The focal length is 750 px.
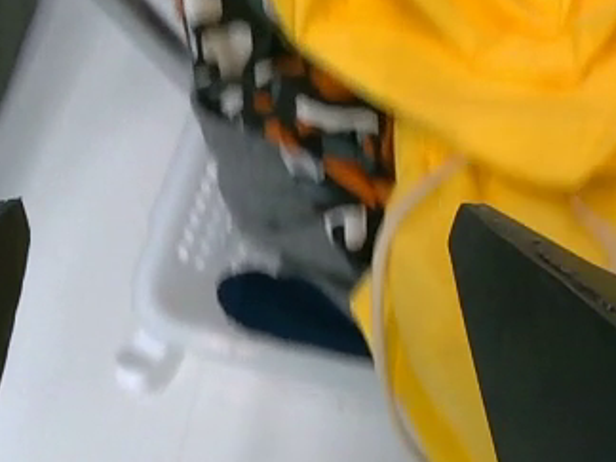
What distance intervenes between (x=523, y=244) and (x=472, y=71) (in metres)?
0.188

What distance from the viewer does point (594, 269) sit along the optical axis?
0.114 m

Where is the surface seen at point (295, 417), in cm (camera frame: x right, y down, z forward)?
(-0.8, 10.7, 43.9)

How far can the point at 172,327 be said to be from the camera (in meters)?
0.378

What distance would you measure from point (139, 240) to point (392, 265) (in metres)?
0.325

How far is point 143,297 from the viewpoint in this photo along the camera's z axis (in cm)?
38.8

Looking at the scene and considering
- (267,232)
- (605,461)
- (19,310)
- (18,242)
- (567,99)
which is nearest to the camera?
(605,461)

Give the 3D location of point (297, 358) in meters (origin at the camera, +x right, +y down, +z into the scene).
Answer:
(-0.005, 0.057, 0.344)

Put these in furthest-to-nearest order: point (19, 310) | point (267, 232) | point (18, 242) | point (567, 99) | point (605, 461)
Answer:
1. point (19, 310)
2. point (267, 232)
3. point (567, 99)
4. point (18, 242)
5. point (605, 461)

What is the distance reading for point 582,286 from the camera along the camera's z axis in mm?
105

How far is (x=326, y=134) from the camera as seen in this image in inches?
13.02

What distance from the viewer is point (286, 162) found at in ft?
1.151

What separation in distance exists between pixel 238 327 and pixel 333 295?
61mm

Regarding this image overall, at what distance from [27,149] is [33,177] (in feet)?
0.143

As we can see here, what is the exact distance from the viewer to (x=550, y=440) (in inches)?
4.41

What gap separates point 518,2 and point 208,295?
0.726 ft

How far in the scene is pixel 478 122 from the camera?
0.281 m

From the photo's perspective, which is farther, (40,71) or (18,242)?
(40,71)

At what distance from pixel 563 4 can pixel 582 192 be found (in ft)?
0.281

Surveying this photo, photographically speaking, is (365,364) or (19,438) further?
(19,438)

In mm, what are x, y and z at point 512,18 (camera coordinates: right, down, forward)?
(83, -88, 298)

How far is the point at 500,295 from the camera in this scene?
128 mm

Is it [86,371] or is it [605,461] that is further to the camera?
[86,371]
